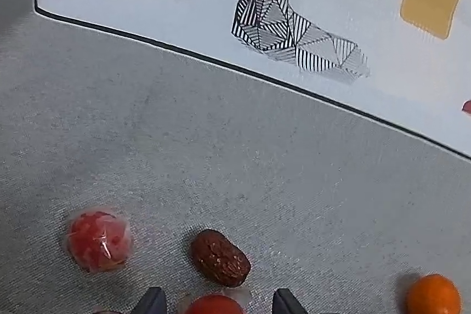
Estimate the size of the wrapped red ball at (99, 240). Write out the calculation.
Real span: about 2.8 cm
Endpoints: (99, 211), (99, 272)
Span in the image = 272 - 211 = 61 px
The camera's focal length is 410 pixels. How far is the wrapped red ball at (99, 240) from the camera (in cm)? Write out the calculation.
Depth = focal length * real span / span in the image = 410 * 2.8 / 61 = 18.8 cm
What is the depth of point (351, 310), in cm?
22.4
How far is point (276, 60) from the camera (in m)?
0.306
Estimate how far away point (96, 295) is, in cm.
19.2
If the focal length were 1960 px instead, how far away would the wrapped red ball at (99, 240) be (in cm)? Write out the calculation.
Depth = focal length * real span / span in the image = 1960 * 2.8 / 61 = 90.0 cm
